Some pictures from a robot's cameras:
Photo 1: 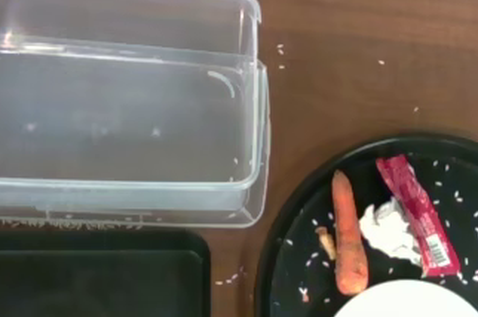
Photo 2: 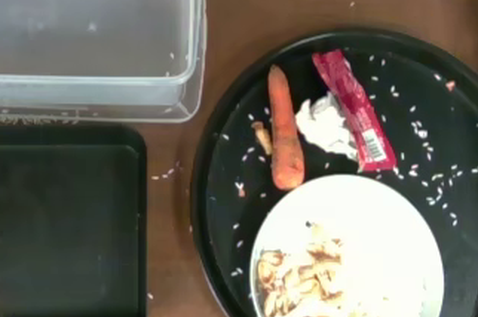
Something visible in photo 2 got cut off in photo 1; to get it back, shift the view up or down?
Down.
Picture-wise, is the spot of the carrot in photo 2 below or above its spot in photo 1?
Above.
